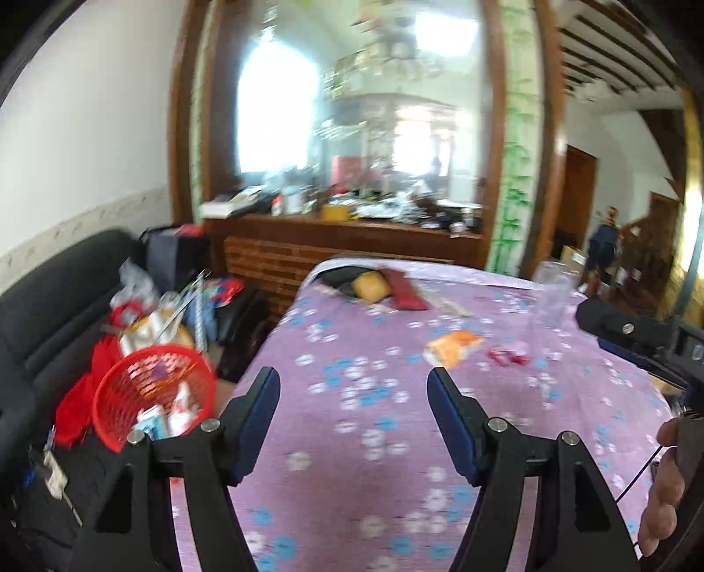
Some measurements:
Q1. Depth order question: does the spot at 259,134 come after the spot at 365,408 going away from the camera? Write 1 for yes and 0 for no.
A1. 1

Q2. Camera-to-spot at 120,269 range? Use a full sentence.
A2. Along the camera's viewing axis, the spot at 120,269 is 80.0 centimetres out.

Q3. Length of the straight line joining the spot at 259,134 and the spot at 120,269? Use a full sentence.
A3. The 3D distance between the spot at 259,134 and the spot at 120,269 comes to 87.1 centimetres.

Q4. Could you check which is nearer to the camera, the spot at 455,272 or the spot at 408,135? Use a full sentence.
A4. When the spot at 455,272 and the spot at 408,135 are compared by distance to the camera, the closer is the spot at 455,272.

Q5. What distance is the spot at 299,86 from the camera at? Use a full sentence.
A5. The z-distance from the camera to the spot at 299,86 is 88.7 centimetres.

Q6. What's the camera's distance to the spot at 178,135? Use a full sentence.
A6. The camera sees the spot at 178,135 at a depth of 97.2 centimetres.

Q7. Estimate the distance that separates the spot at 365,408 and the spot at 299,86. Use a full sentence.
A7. A string stretched from the spot at 365,408 to the spot at 299,86 would measure 123.9 centimetres.

